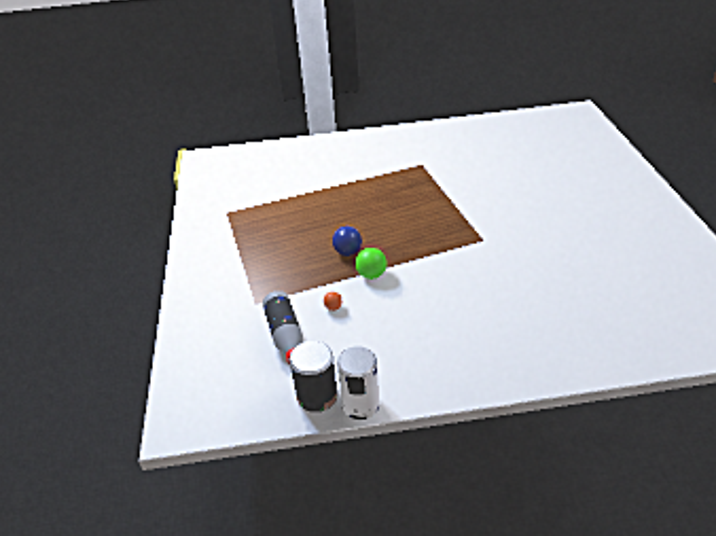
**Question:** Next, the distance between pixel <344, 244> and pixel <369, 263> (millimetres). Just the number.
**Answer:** 93

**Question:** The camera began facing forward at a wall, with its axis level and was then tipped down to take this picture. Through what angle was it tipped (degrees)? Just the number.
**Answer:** 42

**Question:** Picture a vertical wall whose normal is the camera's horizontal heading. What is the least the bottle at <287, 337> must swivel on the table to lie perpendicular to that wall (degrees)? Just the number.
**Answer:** 16

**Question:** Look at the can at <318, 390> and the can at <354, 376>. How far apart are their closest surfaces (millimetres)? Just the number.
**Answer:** 12

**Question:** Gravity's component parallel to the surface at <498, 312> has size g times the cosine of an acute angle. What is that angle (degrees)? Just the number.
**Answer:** 90

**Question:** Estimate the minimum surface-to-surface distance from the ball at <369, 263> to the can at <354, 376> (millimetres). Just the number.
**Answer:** 272

